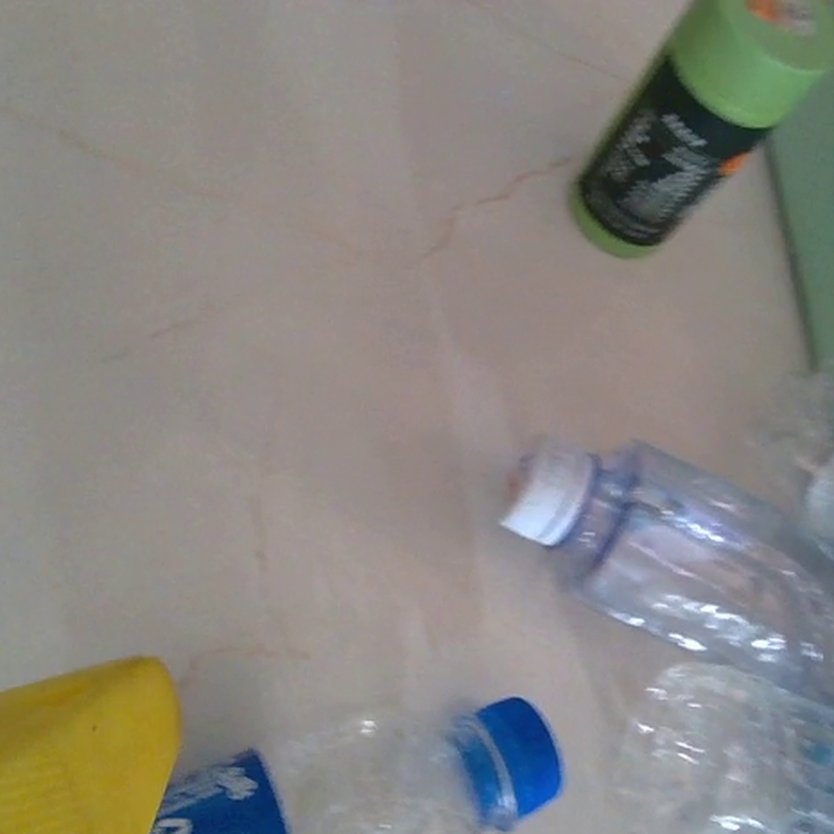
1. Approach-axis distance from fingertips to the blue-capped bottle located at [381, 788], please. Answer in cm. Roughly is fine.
Close to 7 centimeters.
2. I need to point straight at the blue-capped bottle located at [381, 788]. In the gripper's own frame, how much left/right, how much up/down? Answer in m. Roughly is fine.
The gripper should go 0.04 meters to the left and 0.11 meters down.
